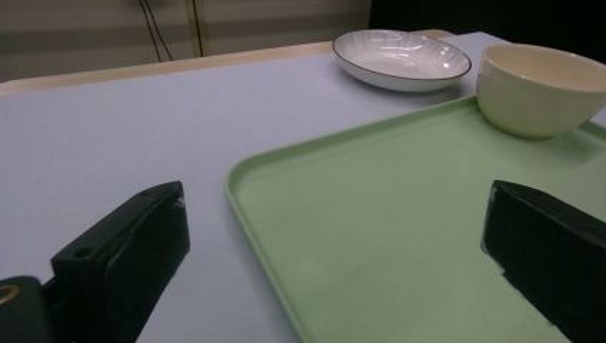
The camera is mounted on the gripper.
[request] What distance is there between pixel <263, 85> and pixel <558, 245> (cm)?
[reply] Best guess: 35.6 centimeters.
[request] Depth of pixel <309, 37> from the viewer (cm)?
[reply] Around 174.1 centimeters.
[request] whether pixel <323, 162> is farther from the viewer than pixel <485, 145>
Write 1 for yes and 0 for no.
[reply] 0
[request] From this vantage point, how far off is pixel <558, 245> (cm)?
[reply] 6.7 centimeters or so.
